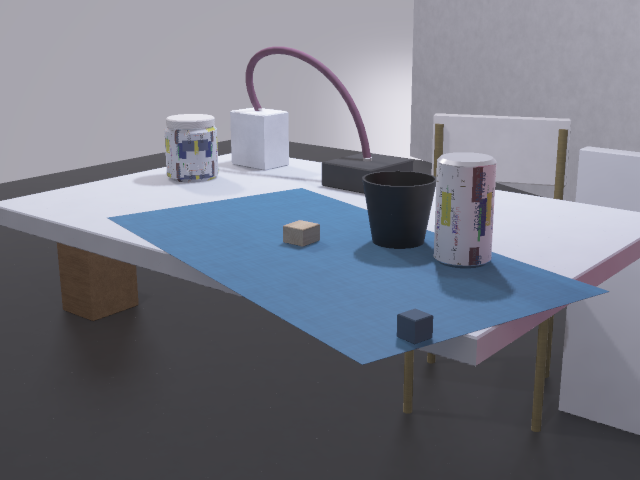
depth at point (462, 367) - 295.0 centimetres.
Distance (the jar at (191, 148), the can at (464, 209)) - 58.2 centimetres.
the cube at (414, 326) z distance from camera - 77.2 centimetres.
